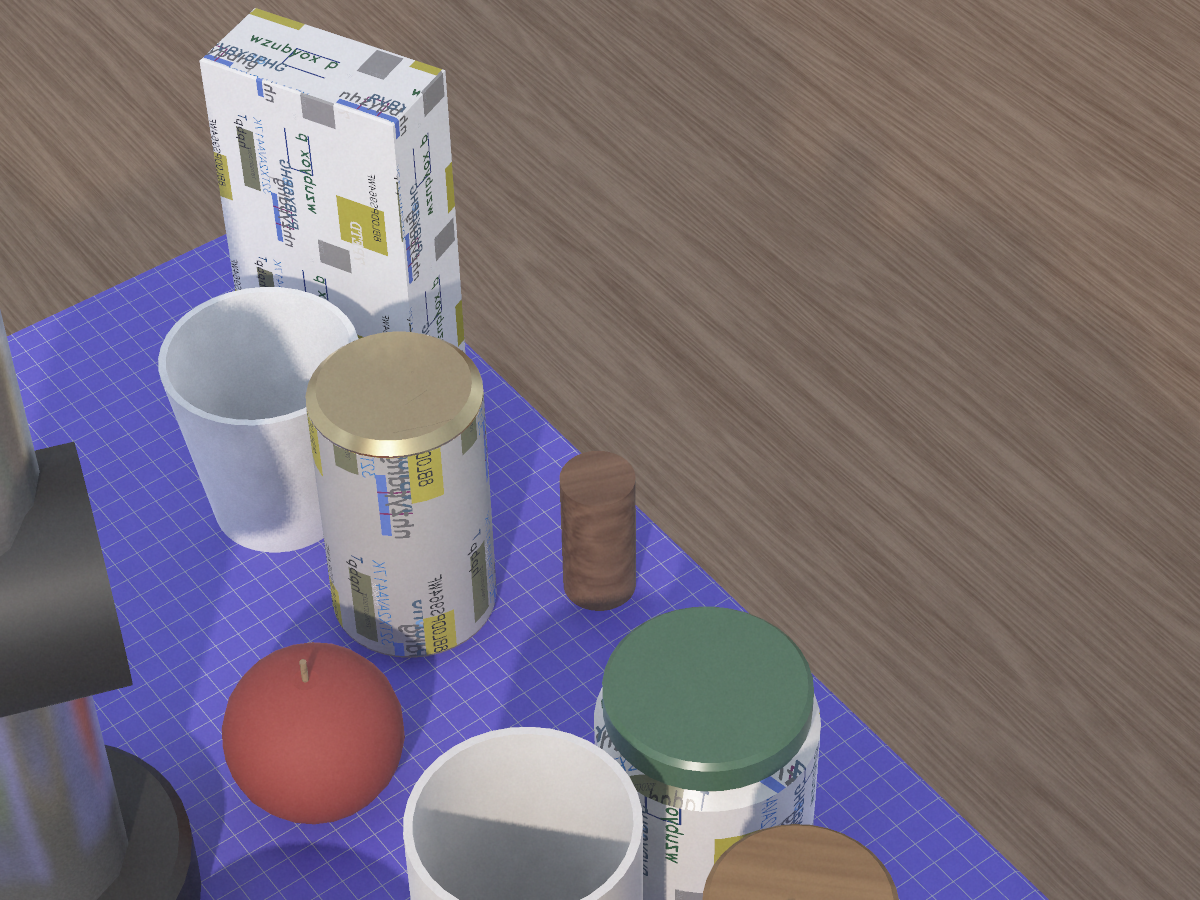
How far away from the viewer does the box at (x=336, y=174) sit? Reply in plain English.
The estimated depth of the box at (x=336, y=174) from the camera is 1.01m.
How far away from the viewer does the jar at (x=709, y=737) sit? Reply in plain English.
The estimated depth of the jar at (x=709, y=737) from the camera is 0.87m.
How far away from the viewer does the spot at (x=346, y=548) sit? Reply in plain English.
The estimated depth of the spot at (x=346, y=548) from the camera is 0.98m.
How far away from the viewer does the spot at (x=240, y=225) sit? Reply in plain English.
The estimated depth of the spot at (x=240, y=225) from the camera is 1.07m.
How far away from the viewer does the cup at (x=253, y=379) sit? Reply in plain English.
The estimated depth of the cup at (x=253, y=379) from the camera is 1.07m.
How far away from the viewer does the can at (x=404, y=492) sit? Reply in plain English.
The estimated depth of the can at (x=404, y=492) from the camera is 0.95m.
